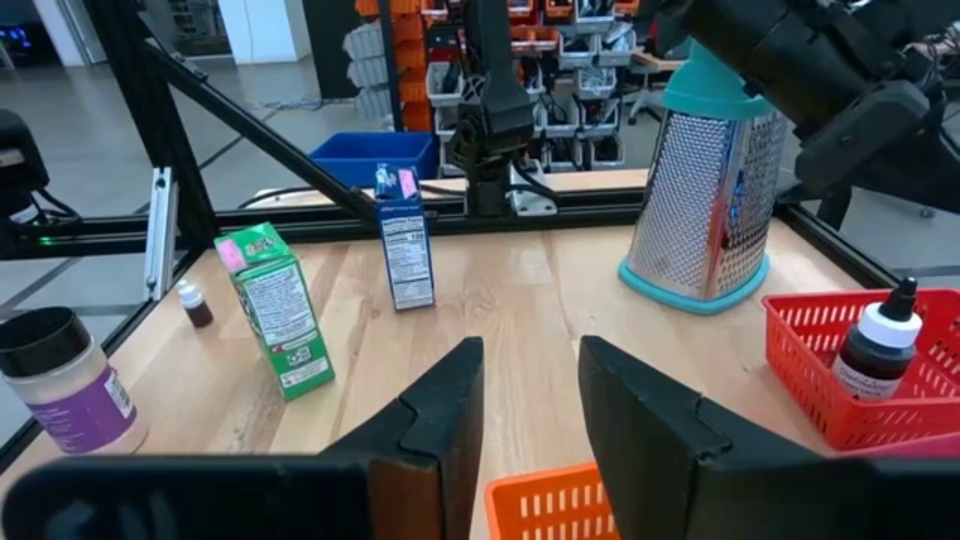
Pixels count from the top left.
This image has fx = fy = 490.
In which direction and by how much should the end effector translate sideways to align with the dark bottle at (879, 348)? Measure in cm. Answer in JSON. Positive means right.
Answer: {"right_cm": 23}
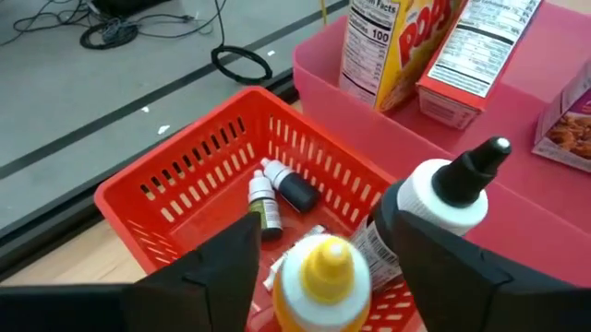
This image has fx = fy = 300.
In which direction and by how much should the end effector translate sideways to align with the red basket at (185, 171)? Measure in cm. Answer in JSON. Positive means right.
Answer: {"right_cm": -8}
